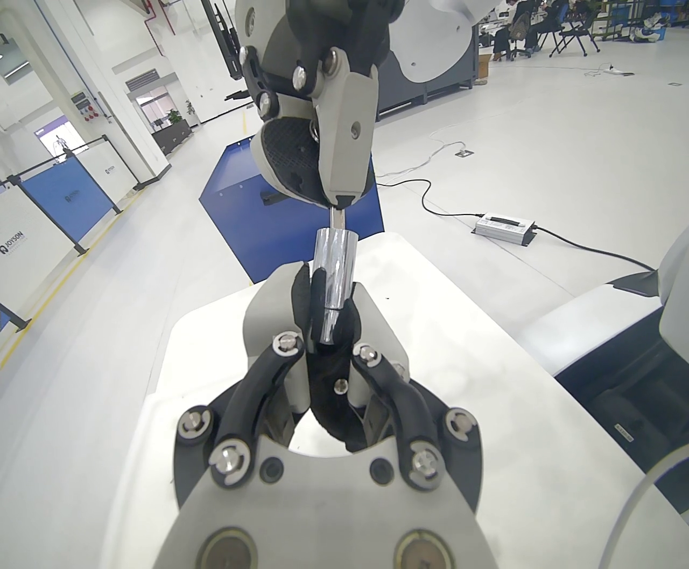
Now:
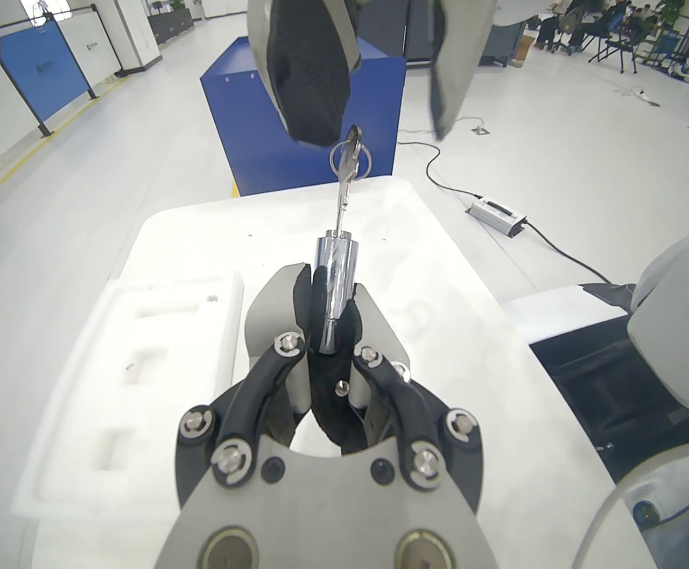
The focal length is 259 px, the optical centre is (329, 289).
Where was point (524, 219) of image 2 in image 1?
[533, 224]
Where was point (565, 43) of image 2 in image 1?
[521, 48]
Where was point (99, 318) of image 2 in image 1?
[143, 433]
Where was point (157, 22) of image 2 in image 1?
[161, 136]
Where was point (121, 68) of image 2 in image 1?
[138, 182]
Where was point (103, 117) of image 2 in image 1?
[129, 227]
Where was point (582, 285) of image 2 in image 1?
[612, 283]
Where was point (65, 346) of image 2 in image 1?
[119, 448]
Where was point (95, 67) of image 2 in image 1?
[115, 186]
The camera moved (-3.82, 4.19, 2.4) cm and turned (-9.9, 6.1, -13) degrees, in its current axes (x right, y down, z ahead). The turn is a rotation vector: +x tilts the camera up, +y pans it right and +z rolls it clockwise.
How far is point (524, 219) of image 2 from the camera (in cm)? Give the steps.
In image 1: (533, 224)
Lens distortion: too large to triangulate
Depth ~ 130.8 cm
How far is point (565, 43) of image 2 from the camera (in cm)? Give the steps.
In image 1: (521, 48)
Lens distortion: too large to triangulate
Depth ~ 381.0 cm
